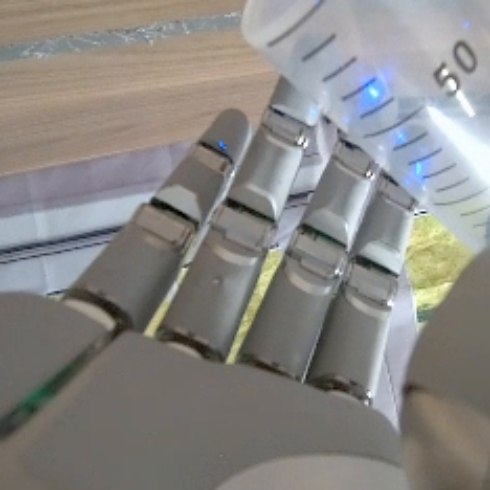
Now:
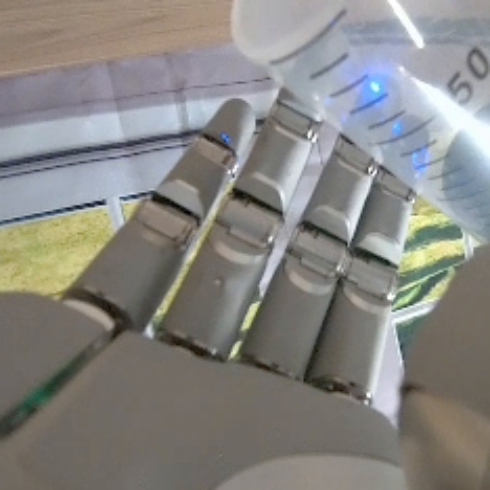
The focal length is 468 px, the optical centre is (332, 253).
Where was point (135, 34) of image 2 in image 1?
[194, 124]
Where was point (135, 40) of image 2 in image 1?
[194, 128]
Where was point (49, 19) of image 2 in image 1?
[124, 119]
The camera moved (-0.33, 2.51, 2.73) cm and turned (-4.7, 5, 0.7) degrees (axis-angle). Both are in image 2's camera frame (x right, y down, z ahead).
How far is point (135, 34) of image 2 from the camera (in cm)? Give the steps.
Same point in image 1: (194, 124)
Lens distortion: small, but non-square pixels can throw off triangulation
Estimated depth ≈ 42.3 cm
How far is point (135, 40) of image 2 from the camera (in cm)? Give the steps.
Same point in image 1: (194, 128)
Lens distortion: small, but non-square pixels can throw off triangulation
Estimated depth ≈ 43.7 cm
